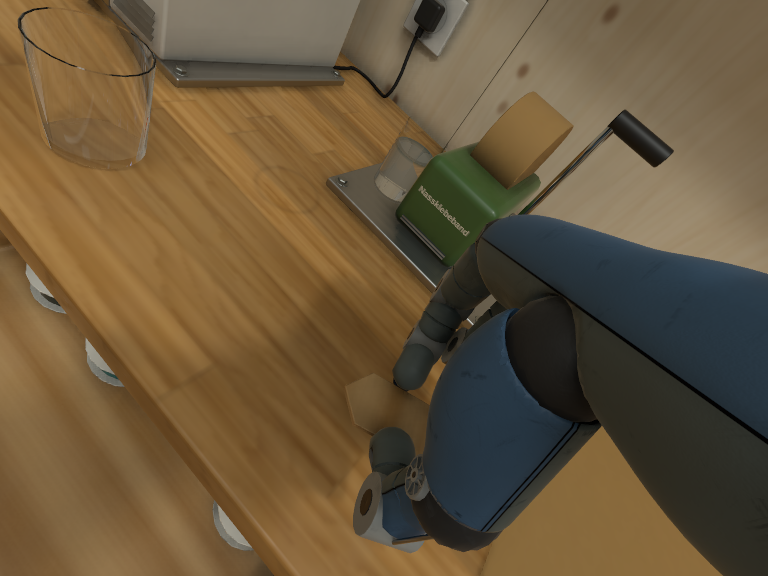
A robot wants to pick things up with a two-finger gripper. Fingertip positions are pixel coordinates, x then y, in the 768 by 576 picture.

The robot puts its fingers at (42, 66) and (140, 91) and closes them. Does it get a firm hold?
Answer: No

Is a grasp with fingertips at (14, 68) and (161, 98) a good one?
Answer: Yes

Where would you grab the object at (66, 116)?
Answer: [[14, 62], [160, 95]]

